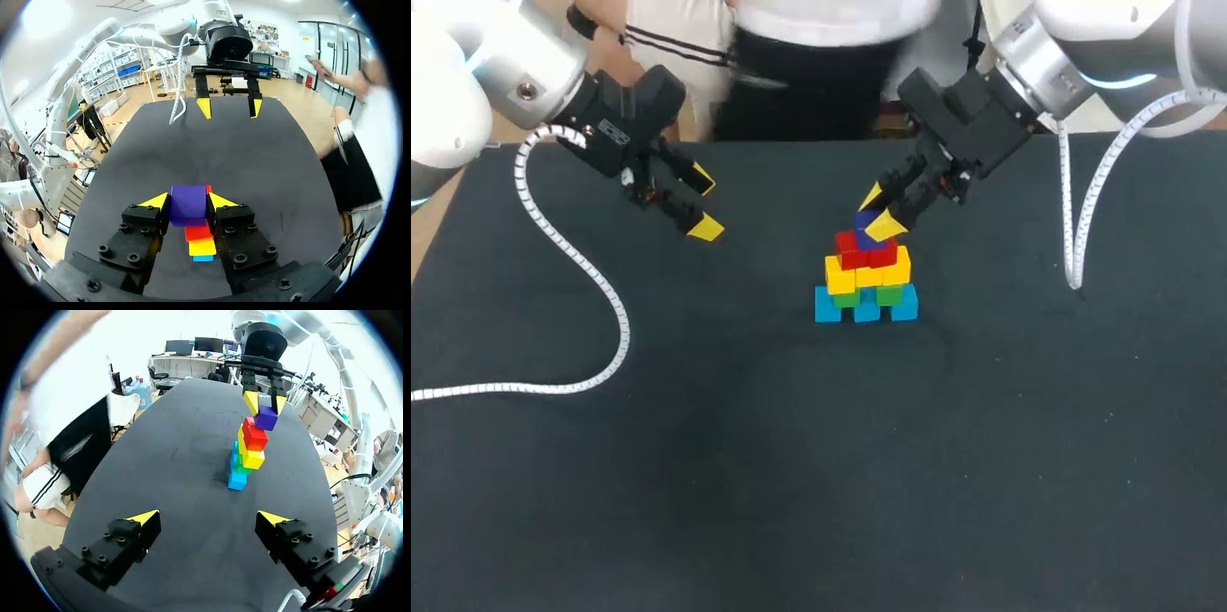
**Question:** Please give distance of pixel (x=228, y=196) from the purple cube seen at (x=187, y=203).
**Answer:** It comes to 17.7 centimeters.

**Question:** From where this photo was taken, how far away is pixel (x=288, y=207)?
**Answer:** Somewhere near 19.8 centimeters.

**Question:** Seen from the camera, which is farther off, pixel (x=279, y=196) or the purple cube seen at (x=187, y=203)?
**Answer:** Pixel (x=279, y=196) is further away.

